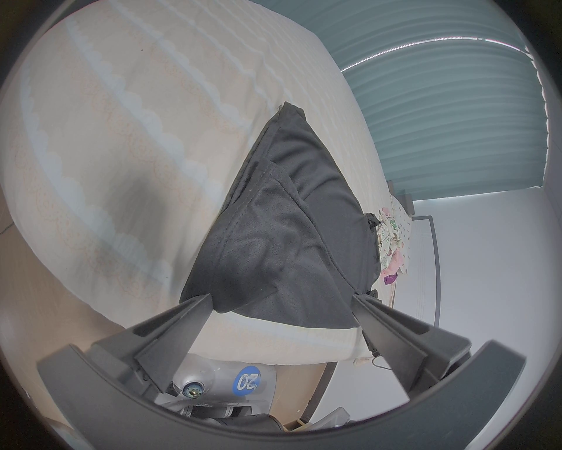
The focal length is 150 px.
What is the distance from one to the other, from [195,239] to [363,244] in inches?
17.25

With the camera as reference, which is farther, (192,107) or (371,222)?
(371,222)

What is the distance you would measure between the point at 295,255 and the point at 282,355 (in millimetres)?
145

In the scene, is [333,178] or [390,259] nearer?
[333,178]

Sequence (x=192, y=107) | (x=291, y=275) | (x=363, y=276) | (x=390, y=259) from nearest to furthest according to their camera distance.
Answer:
(x=192, y=107), (x=291, y=275), (x=363, y=276), (x=390, y=259)

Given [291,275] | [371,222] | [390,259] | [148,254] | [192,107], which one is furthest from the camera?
[390,259]

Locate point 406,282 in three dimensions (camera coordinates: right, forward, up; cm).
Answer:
(117.4, 111.7, -53.6)

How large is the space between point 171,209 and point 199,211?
0.02m

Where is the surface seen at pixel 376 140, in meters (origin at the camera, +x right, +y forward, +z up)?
(1.009, 1.306, 0.886)

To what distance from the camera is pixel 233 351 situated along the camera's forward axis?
0.402 feet

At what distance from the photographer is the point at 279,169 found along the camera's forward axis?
17.5cm

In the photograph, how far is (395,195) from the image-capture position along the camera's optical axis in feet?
5.61

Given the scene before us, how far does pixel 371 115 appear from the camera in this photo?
1.13m

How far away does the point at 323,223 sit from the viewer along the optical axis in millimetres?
246

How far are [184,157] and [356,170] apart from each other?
19.07 inches

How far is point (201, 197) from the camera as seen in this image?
115mm

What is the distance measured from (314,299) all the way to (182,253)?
0.586 feet

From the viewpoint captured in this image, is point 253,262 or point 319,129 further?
point 319,129

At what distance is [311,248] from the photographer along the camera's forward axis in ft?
0.67

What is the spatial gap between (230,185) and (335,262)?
220 mm

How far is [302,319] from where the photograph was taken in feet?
0.59

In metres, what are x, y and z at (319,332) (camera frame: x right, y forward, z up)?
(0.065, 0.221, -0.180)

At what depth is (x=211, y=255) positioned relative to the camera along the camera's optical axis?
0.11 metres
